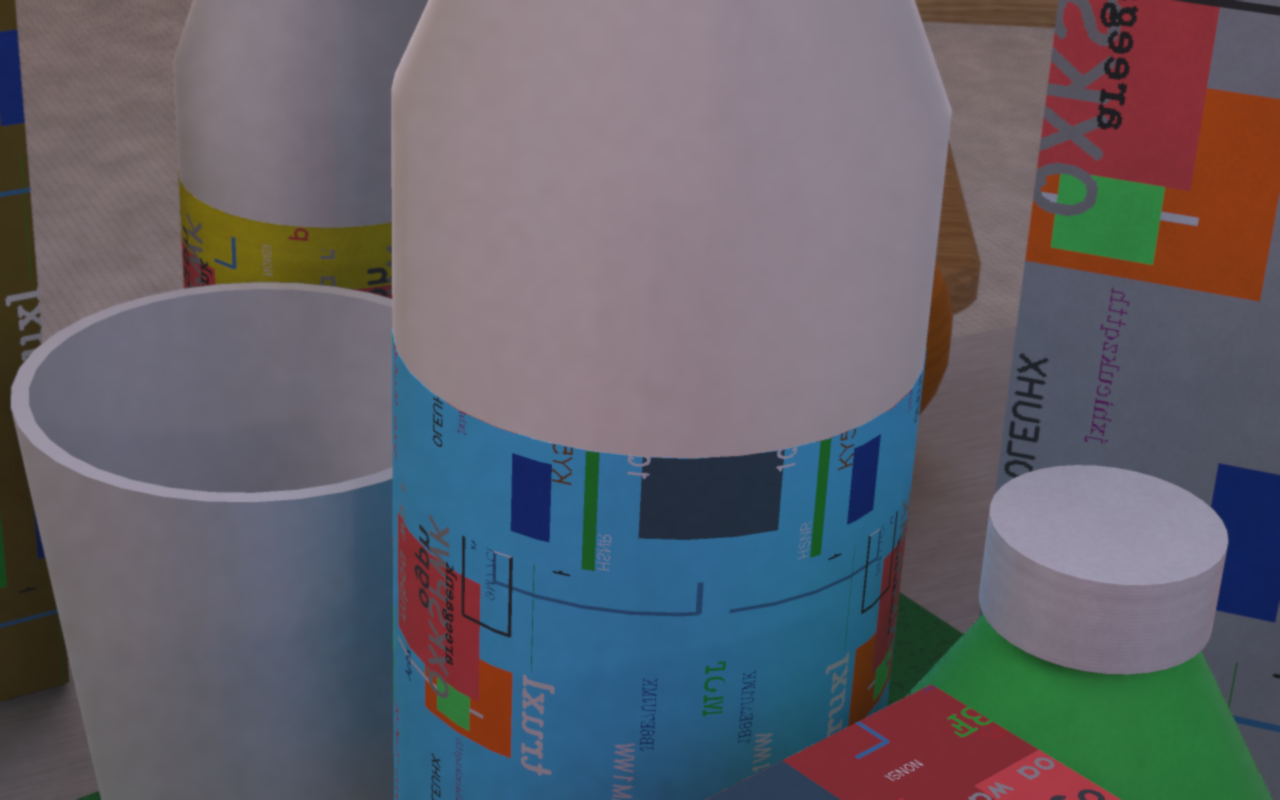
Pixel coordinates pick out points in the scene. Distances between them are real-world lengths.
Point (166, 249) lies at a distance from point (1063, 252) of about 217.9 centimetres.
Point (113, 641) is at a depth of 40.7 centimetres.
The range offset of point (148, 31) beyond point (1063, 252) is 270.2 centimetres.
